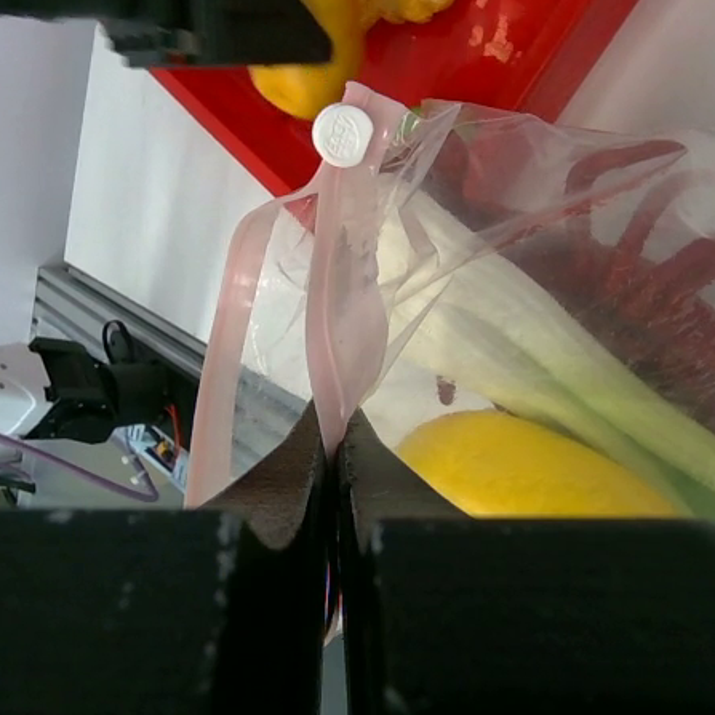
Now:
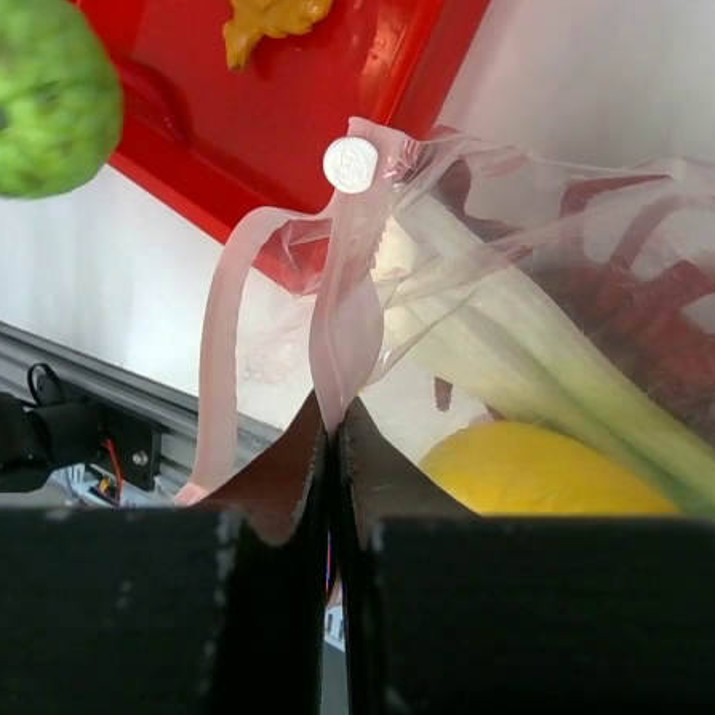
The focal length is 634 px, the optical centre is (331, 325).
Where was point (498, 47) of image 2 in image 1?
[633, 59]
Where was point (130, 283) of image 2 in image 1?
[212, 252]
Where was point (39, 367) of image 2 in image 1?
[114, 323]
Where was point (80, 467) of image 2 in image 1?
[141, 427]
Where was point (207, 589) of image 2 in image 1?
on the gripper
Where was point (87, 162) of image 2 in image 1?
moved
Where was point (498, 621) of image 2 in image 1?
on the gripper
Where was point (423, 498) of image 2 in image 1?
on the gripper
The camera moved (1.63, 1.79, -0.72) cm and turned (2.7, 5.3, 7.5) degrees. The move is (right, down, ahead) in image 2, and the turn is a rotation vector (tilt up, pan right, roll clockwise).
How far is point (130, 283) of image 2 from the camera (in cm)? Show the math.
Match in image 1: (212, 252)
Lens distortion: small
Without the rotation = (212, 252) rotated by (-2.7, -5.3, -7.5) degrees = (144, 301)
Parallax in y = 301 − 283 = 18 px
Pixels from centre = 301 − 325 = -24 px
Depth = (focal length × move down − pixels from centre × move ahead) ÷ parallax = (634 × 1.79 − (-24) × (-0.72)) ÷ 18 = (1134.86 − 17.28) ÷ 18 = 1117.58 ÷ 18 = 62.1 cm
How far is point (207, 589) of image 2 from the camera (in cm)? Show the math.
Match in image 1: it moves with the camera, so can't triangulate
Depth by eye ≈ 3.5 cm
